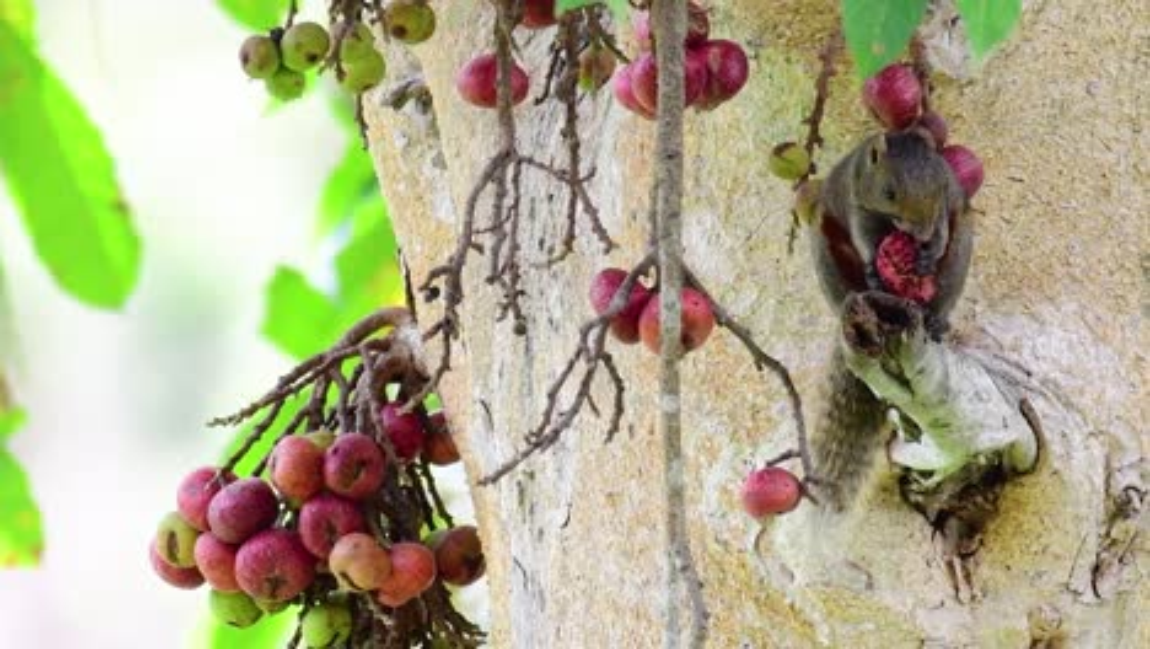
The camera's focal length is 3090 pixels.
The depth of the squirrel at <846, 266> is 1.5 metres.
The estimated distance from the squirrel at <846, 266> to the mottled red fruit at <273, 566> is 0.3 metres.
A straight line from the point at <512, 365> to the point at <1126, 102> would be 0.4 metres long.
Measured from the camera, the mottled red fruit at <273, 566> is 1.6 metres away.
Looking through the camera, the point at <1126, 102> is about 1.6 metres away.
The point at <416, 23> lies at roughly 1.6 metres from the camera.
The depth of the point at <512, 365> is 1.7 metres.
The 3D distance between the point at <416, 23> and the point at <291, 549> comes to 0.3 metres.
